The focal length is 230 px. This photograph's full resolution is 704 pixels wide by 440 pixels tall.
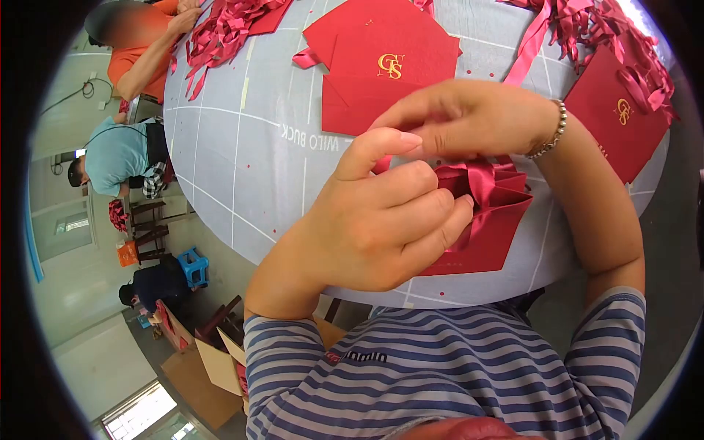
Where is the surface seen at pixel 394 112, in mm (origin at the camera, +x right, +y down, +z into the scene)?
(19, -88, 168)

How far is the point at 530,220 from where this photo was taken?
214 mm

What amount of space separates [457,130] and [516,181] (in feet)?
0.203

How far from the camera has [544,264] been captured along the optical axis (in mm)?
215

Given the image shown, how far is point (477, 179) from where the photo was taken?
14.6cm

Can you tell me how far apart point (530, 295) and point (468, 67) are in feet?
1.431

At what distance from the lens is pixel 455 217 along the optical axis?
5.13 inches

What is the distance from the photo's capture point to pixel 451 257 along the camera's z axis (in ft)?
0.682

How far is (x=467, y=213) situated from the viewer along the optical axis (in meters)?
0.135

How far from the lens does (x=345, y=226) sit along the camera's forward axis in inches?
4.64

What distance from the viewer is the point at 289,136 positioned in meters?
0.277

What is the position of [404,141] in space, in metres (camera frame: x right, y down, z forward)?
(0.016, -0.040, 0.109)

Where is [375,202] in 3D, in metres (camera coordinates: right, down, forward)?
(0.002, -0.009, 0.113)

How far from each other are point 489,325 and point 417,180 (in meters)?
0.211

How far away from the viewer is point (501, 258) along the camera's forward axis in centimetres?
21.3

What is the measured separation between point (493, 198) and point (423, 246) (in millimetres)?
71
